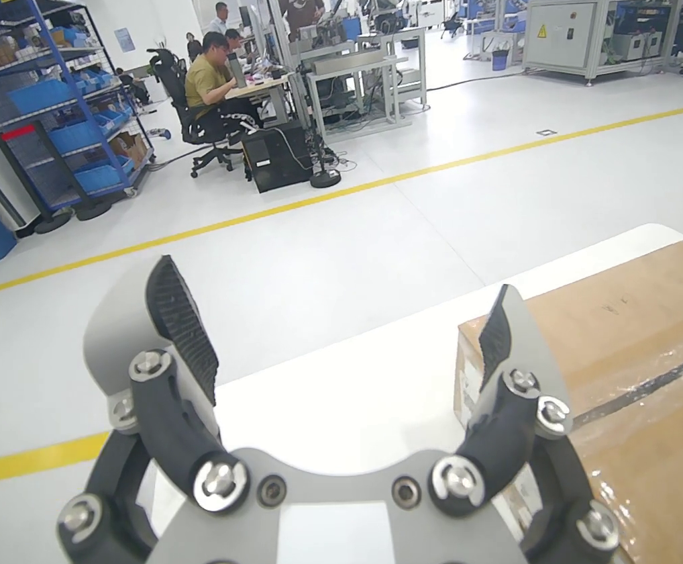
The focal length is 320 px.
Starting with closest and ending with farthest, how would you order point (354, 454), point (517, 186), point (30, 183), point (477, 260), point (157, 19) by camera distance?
point (354, 454) < point (477, 260) < point (517, 186) < point (30, 183) < point (157, 19)

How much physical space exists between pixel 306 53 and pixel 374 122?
0.98 m

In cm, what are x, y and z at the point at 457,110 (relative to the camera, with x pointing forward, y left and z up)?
(336.7, -127.4, 187.2)

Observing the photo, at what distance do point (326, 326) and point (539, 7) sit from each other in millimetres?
4740

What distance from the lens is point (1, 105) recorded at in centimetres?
226.2

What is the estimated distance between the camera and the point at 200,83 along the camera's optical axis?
2711 millimetres

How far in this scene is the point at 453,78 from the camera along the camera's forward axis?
4.48 m

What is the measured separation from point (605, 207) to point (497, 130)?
4.646 ft

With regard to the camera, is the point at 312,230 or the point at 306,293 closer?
the point at 306,293

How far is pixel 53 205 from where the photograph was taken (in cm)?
269.5

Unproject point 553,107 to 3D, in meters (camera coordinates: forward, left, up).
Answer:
(2.925, -2.062, 1.688)

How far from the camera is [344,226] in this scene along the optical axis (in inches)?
78.57

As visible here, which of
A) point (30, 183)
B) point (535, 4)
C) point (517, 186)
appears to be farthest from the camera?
point (535, 4)

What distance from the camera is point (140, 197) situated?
3041 millimetres

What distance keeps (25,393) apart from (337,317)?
1435mm

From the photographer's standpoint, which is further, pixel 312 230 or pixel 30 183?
pixel 30 183

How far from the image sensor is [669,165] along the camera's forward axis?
72.49 inches

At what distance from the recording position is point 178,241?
7.341 ft

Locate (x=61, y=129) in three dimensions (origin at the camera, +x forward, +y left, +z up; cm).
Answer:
(247.2, 231.0, 124.8)

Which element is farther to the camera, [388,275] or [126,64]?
[126,64]

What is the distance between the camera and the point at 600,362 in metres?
0.26

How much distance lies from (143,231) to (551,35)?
15.958 ft

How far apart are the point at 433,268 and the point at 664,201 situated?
136.6cm
